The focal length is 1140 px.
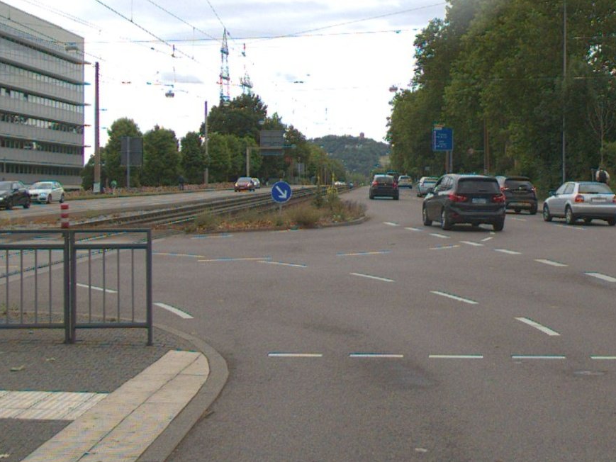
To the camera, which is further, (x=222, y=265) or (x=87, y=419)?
(x=222, y=265)

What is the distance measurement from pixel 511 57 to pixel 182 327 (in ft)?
206

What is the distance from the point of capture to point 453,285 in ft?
55.9

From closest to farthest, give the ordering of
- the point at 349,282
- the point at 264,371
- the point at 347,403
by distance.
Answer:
the point at 347,403, the point at 264,371, the point at 349,282

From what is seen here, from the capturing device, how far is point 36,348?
34.5 ft

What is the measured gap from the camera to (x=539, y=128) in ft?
224

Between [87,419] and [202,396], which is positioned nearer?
[87,419]

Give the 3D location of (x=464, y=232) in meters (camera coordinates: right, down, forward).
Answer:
(4.39, 0.05, 31.85)

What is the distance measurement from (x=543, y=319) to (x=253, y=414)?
19.1ft

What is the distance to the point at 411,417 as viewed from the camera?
7.82 m

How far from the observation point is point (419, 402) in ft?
27.0

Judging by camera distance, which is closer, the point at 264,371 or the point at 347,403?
the point at 347,403

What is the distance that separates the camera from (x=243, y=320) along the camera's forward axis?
12.8m

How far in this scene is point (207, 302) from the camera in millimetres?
14703

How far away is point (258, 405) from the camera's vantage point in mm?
8112

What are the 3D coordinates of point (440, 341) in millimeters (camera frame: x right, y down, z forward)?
(1308, 1038, 11308)

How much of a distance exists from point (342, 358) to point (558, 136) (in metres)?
58.4

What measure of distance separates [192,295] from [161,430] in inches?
329

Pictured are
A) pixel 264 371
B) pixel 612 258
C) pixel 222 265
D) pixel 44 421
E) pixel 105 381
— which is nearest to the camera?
pixel 44 421

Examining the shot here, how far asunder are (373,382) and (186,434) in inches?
88.1

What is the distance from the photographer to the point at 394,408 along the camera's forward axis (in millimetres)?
7997

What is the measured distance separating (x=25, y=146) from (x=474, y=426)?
3.57 metres

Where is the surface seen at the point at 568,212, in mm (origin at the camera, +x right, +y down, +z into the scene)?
(8885, -573, 38516)
